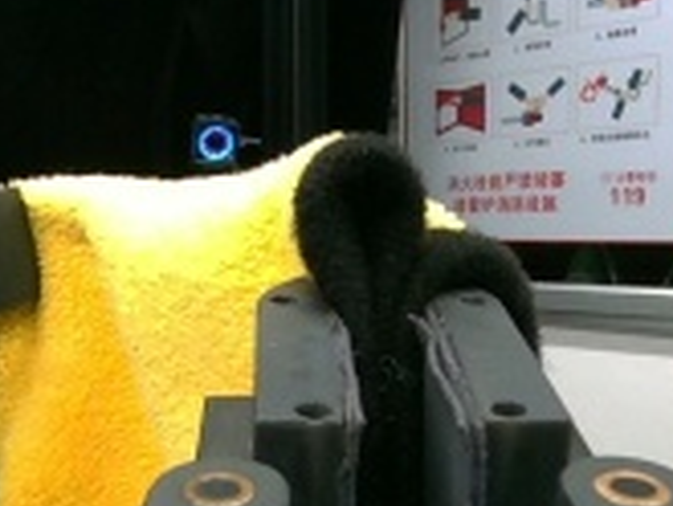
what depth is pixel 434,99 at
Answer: 154.8 cm
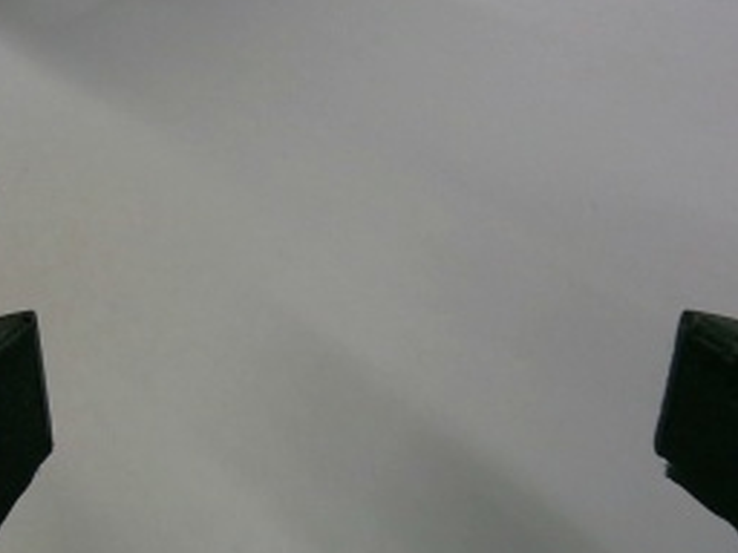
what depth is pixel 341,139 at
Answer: 22.2 cm
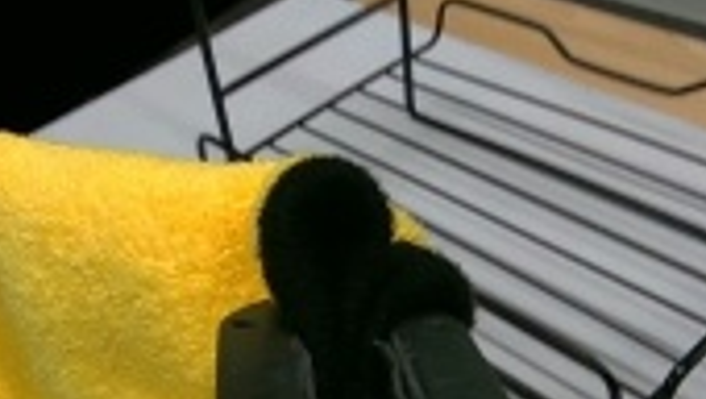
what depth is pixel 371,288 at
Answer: 10.2 cm
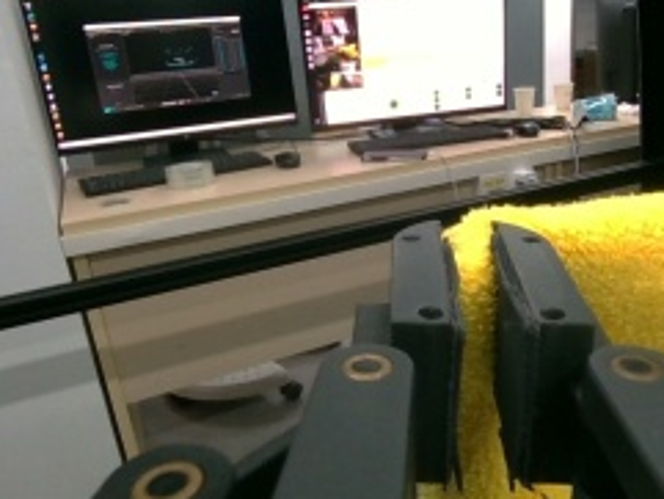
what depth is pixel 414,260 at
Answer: 9.5 cm
